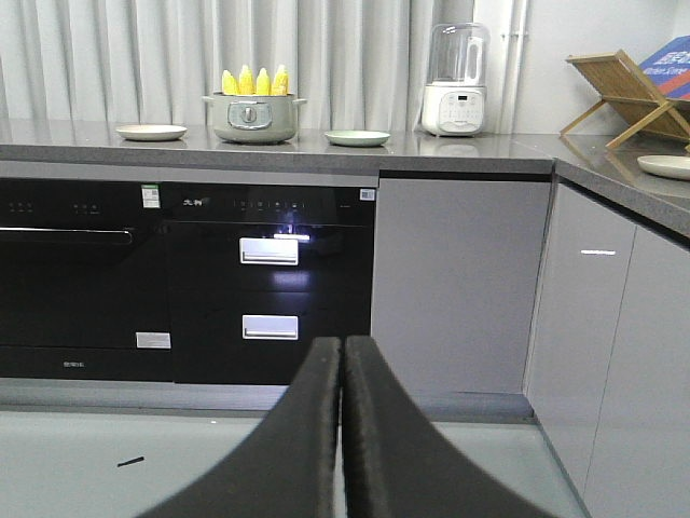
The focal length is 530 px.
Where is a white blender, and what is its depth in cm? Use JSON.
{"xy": [454, 105], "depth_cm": 175.2}
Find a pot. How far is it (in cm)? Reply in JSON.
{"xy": [248, 119], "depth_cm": 145.0}
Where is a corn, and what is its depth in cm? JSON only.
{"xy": [262, 80], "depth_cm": 161.8}
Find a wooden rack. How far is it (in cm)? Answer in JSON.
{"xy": [623, 86], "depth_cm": 160.1}
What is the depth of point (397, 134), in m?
1.876
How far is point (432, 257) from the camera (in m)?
1.481
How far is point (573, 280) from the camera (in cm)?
127.9
